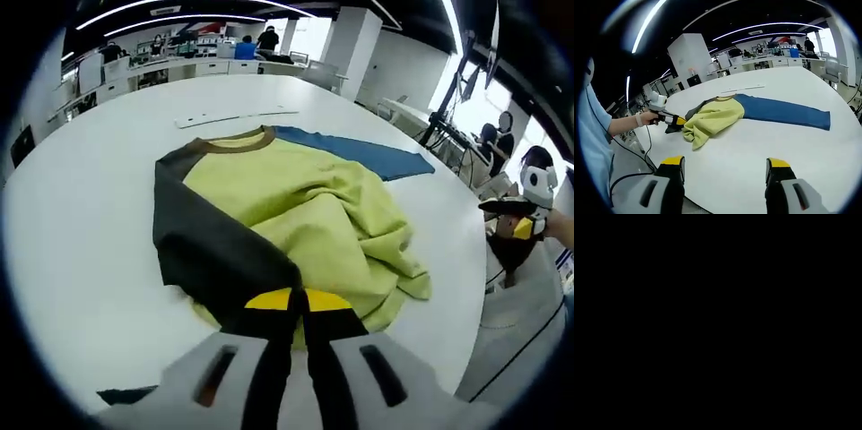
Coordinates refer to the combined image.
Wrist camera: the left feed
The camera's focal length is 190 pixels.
**Is it the spot at column 207, row 330 or the garment at column 296, row 210 that's farther from the camera?**
the garment at column 296, row 210

**Distance from camera to the thin pale strip at column 235, row 117: does it exceed 61 centimetres?**
no

**Compute the depth of the spot at column 316, row 57 in camera coordinates. Round it. Don't use digits.**
three hundred sixty-nine centimetres

**How far back from the lens is the spot at column 170, row 296? Round it. Don't use digits.**
eleven centimetres

